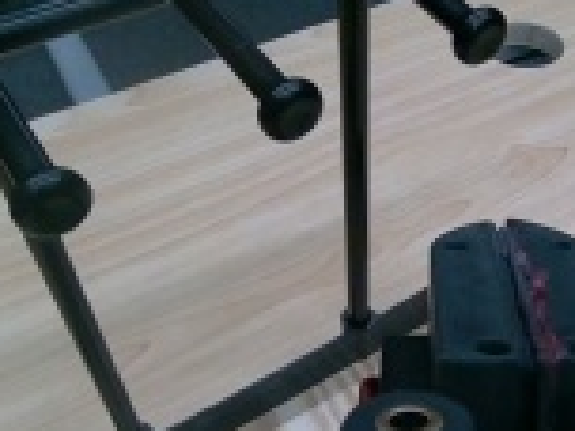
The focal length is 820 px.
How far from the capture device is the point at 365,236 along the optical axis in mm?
273

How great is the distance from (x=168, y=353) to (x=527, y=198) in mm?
183

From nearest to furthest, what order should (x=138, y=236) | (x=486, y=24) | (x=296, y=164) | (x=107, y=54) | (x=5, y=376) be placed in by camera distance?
(x=486, y=24) < (x=5, y=376) < (x=138, y=236) < (x=296, y=164) < (x=107, y=54)

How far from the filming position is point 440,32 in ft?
1.639

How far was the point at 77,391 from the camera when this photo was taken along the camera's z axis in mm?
338

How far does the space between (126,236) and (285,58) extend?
157mm

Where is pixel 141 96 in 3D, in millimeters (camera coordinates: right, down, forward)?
(-78, -65, 476)

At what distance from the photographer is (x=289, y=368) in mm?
300

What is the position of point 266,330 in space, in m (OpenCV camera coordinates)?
(-0.007, 0.049, 0.349)

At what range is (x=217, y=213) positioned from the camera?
403mm

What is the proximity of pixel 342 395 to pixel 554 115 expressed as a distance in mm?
214

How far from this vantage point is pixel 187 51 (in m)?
1.624

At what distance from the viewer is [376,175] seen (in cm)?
41.2

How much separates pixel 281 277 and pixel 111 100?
0.550ft

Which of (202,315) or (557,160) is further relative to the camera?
(557,160)

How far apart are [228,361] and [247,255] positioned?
5.9 cm

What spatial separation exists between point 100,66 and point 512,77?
124.7 centimetres

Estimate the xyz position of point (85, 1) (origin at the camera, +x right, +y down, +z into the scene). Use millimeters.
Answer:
(-39, -43, 175)

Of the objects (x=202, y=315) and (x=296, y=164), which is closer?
(x=202, y=315)

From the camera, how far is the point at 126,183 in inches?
16.72

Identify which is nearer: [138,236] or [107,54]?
[138,236]

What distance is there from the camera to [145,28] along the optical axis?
5.548 ft

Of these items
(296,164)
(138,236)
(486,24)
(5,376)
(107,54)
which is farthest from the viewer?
(107,54)
